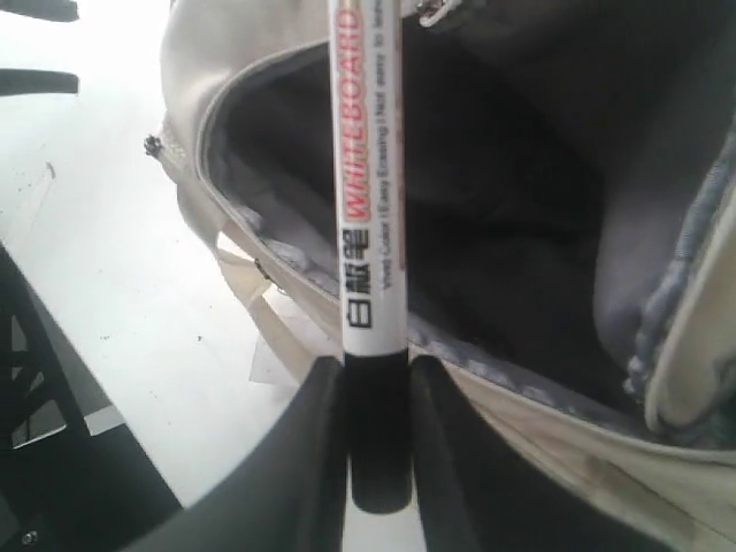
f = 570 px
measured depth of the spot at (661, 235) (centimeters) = 23
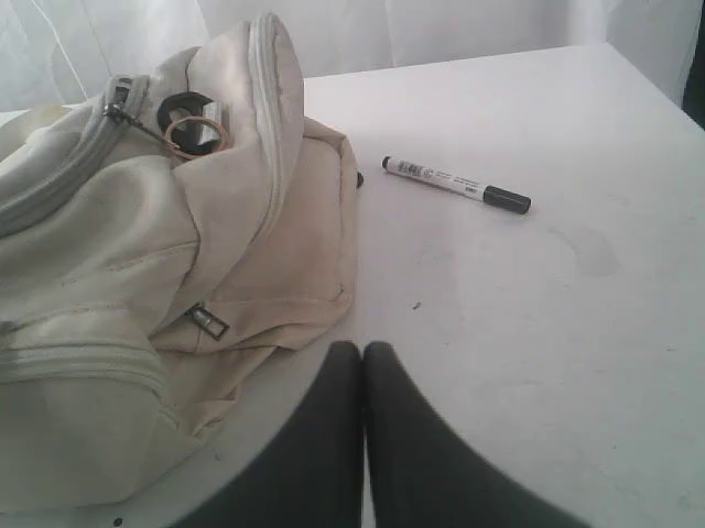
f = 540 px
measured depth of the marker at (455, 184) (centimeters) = 44
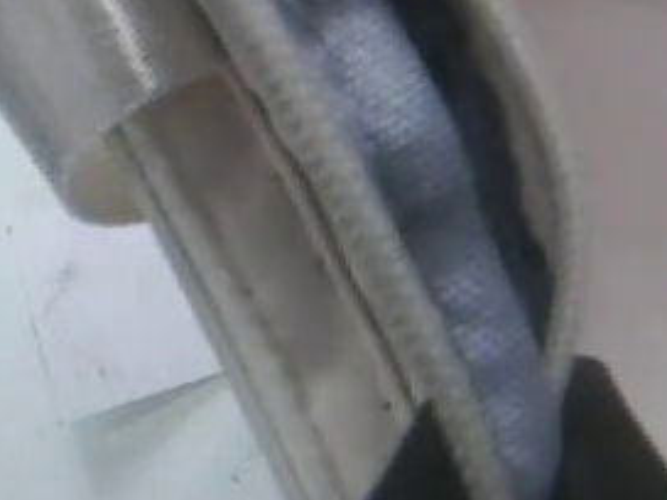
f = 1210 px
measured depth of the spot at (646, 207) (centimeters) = 27
